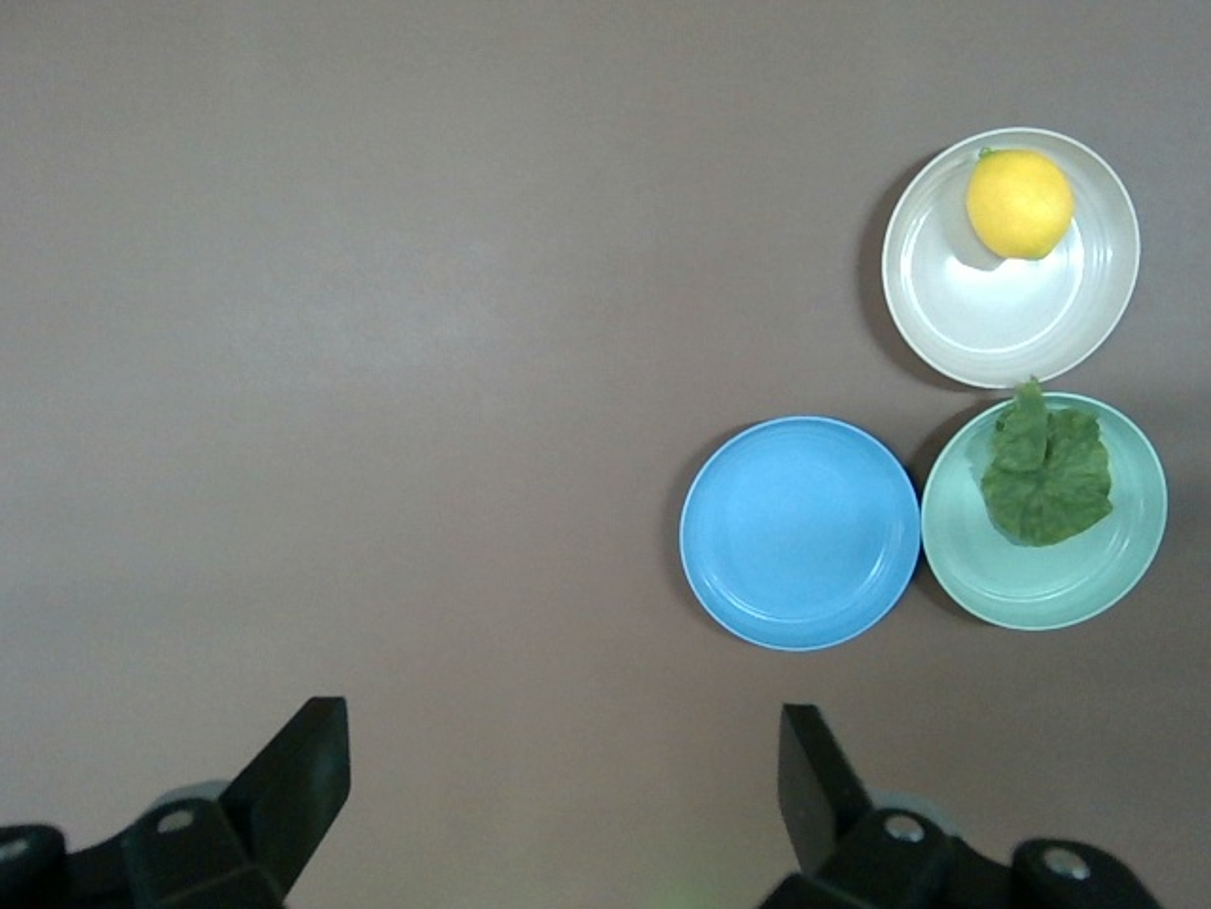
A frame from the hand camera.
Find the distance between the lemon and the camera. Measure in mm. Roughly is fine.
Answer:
It's about 525 millimeters away.
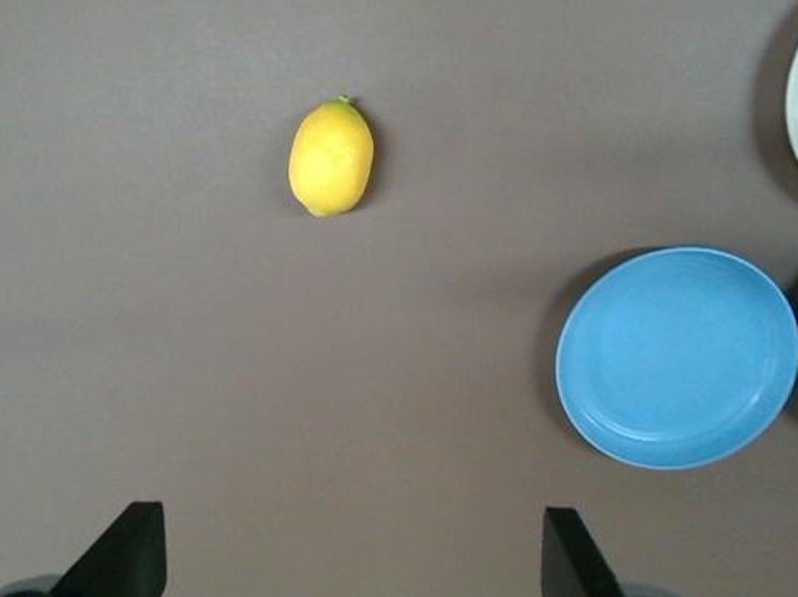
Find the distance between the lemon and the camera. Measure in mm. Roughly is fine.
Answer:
It's about 472 millimeters away.
